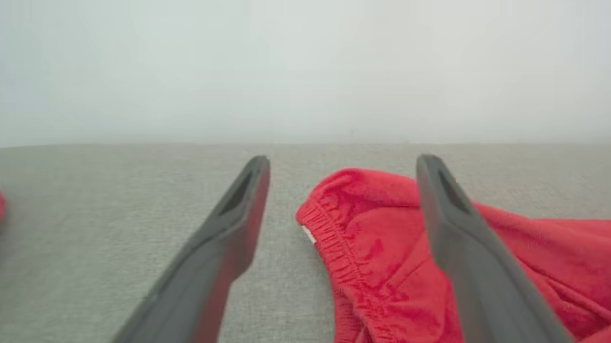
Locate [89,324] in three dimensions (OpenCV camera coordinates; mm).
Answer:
(-133, 95, 231)

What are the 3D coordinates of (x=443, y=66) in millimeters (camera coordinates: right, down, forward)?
(204, -156, 507)

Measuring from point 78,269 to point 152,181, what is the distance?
10.3 centimetres

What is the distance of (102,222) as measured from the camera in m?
0.303

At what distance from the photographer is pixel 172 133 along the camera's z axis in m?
0.558

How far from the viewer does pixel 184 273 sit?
73 mm

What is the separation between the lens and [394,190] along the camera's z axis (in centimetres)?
25.5

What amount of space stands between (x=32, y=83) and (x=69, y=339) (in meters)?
0.431

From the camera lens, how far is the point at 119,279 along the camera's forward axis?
25.7cm

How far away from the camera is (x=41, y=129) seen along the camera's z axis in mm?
548

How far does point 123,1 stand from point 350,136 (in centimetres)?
35.7

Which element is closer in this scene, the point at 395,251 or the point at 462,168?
the point at 395,251

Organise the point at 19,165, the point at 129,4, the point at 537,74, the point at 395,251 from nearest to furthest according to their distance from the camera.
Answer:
1. the point at 395,251
2. the point at 19,165
3. the point at 129,4
4. the point at 537,74

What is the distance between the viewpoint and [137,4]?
0.454 metres

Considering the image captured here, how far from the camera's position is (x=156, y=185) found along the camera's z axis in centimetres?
34.1

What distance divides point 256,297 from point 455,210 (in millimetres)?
189

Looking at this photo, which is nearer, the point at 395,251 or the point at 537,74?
the point at 395,251

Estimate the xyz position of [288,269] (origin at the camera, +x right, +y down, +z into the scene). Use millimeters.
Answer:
(-12, 70, 262)

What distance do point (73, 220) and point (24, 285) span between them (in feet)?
0.208

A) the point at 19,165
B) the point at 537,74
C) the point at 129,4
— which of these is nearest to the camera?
the point at 19,165

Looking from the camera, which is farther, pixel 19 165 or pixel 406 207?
pixel 19 165

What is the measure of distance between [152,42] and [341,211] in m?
0.374

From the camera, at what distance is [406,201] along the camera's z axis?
0.833 ft
